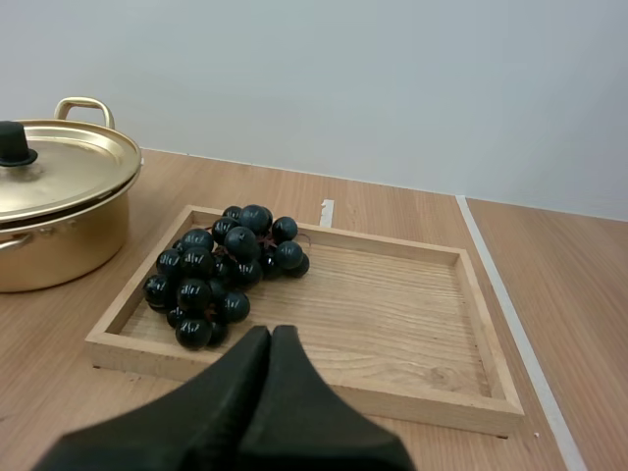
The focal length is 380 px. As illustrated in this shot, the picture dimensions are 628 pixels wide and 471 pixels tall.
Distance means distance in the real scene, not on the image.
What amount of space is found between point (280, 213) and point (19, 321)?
0.773 ft

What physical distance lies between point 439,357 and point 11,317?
29.6 cm

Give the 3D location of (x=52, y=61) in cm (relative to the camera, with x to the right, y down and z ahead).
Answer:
(-30.6, -20.6, 43.6)

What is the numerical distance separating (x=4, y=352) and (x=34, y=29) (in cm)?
37.1

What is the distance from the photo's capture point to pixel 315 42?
39.7cm

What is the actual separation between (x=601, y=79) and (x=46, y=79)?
0.622 m

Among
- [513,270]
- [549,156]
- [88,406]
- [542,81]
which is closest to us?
[88,406]

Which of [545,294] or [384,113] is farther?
[384,113]

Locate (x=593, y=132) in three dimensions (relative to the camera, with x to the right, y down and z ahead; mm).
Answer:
(311, -120, 422)

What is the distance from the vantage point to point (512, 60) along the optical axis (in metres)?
0.388

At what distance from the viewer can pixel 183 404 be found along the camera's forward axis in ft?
0.208

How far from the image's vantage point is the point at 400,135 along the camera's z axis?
447mm

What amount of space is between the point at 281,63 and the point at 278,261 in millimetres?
244

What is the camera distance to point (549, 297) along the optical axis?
0.343 m

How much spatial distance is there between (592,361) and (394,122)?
29.9 centimetres

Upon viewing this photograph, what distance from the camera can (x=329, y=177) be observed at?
0.485 metres

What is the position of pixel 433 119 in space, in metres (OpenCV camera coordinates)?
(0.133, -0.137, 0.432)

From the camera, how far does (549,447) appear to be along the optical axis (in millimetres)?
228

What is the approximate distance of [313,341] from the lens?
10.32 inches

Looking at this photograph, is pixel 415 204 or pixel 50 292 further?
pixel 415 204

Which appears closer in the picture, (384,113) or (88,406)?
(88,406)

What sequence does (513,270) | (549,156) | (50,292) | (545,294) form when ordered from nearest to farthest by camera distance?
(50,292)
(545,294)
(513,270)
(549,156)

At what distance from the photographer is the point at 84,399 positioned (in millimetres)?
219
